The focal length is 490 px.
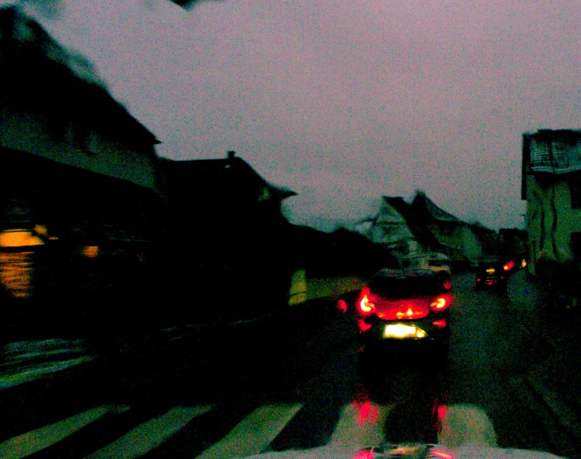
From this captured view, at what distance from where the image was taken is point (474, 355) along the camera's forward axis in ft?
24.3

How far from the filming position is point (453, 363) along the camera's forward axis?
23.1 ft

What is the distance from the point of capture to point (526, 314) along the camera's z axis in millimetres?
12356

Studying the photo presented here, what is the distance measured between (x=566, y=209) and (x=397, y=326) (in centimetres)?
1962

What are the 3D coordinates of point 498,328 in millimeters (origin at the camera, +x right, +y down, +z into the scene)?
(4810, 2221, 10292)

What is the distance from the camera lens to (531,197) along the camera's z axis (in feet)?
90.5

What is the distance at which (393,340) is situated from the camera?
7.52m

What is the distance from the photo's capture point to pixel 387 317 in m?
7.61

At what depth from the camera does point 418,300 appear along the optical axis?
7.55m

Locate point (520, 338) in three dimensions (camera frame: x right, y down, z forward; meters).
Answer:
(4.60, 2.13, 8.86)

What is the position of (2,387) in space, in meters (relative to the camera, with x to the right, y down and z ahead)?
(-3.71, 2.12, 7.34)

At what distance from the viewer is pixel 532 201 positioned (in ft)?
86.5

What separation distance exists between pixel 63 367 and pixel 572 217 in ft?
74.6

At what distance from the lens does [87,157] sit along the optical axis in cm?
1925
